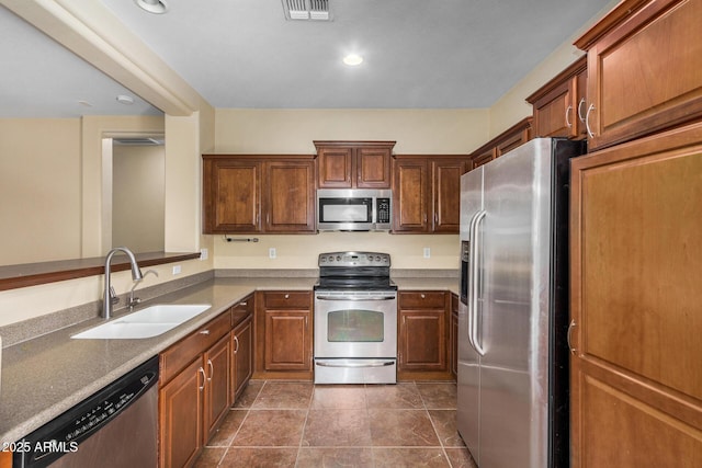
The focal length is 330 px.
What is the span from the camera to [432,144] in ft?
12.1

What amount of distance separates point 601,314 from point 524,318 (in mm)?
318

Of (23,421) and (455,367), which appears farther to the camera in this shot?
(455,367)

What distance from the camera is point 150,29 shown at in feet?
7.17

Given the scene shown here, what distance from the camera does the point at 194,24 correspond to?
7.00 ft

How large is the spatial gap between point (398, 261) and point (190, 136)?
2.51 metres

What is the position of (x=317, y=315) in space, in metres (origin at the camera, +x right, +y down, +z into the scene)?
(-0.31, 0.76, 3.05)

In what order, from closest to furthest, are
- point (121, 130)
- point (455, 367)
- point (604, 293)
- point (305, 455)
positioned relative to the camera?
point (604, 293)
point (305, 455)
point (455, 367)
point (121, 130)

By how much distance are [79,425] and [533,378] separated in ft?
5.62

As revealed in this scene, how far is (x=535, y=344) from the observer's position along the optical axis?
1.39 metres

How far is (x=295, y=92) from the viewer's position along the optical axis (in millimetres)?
3189

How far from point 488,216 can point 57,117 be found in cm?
473

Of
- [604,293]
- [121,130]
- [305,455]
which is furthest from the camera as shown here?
[121,130]

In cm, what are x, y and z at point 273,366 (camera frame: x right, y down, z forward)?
(-72, 124, 307)

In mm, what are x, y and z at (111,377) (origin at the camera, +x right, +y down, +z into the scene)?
(-902, 541, 1233)

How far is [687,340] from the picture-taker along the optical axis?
0.88 m

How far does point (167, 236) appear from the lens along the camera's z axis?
3.21m

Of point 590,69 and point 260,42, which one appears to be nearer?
point 590,69

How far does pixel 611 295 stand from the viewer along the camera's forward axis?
1111mm

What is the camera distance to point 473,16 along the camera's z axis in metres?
2.05

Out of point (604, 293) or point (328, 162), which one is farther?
point (328, 162)

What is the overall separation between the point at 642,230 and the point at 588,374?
1.87ft

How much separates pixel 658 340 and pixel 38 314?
2548 mm
